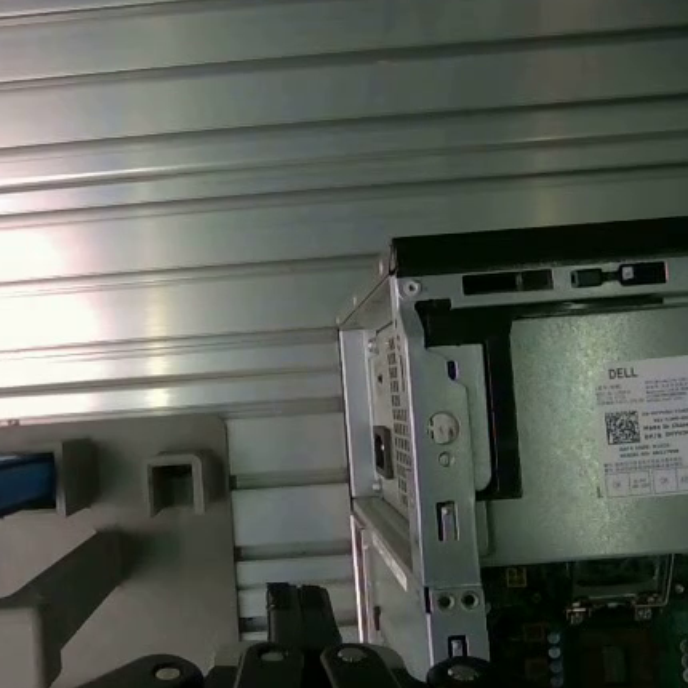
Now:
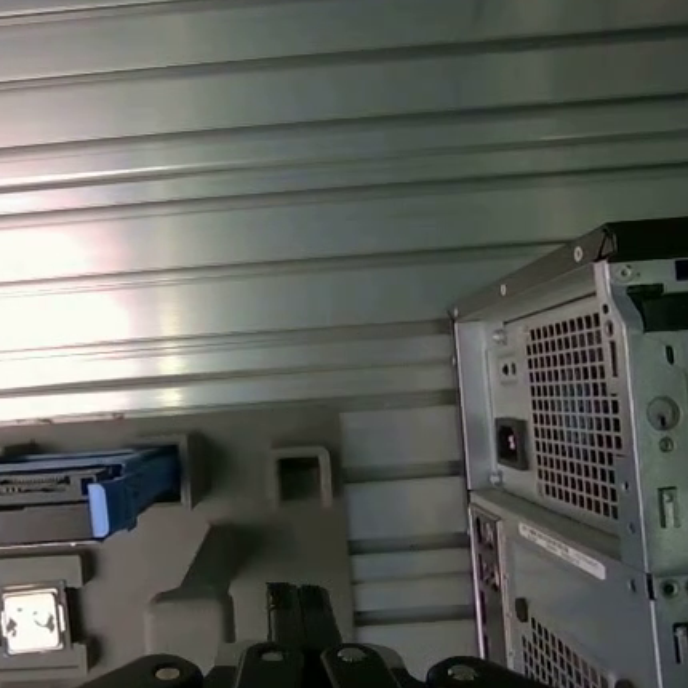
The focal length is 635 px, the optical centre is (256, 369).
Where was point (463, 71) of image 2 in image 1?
[353, 80]
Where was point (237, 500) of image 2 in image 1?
[125, 506]
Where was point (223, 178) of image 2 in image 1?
[115, 187]
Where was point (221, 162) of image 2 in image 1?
[114, 172]
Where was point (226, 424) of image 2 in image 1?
[114, 432]
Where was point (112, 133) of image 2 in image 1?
[7, 143]
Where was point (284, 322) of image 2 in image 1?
[173, 330]
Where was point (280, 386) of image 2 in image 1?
[170, 394]
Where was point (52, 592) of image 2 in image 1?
out of view
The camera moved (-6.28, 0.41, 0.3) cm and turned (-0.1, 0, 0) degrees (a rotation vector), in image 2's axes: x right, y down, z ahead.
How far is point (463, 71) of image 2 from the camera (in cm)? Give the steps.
In image 1: (353, 80)
Lens distortion: small
With the camera's turn undone = (353, 80) rotated by (0.1, 0, 0) degrees = (353, 79)
Shift in x = 353 - 463 = -110 px
Pixels from centre = 353 - 256 = 97 px
Depth = (focal length · move right - pixels from centre · move ahead) / shift = (635 · (-6.28) - 97 · 0.3) / (-110) = (-3987.8 - 29.1) / (-110) = -4016.9 / (-110) = 36.5 cm
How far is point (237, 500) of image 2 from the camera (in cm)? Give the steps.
In image 1: (125, 506)
Lens distortion: small
With the camera's turn undone = (125, 506) rotated by (0.1, 0, 0) degrees = (125, 505)
Shift in x = 125 - 237 = -112 px
Pixels from centre = 125 - 256 = -131 px
Depth = (focal length · move right - pixels from centre · move ahead) / shift = (635 · (-6.28) - (-131) · 0.3) / (-112) = (-3987.8 - (-39.3)) / (-112) = -3948.5 / (-112) = 35.3 cm
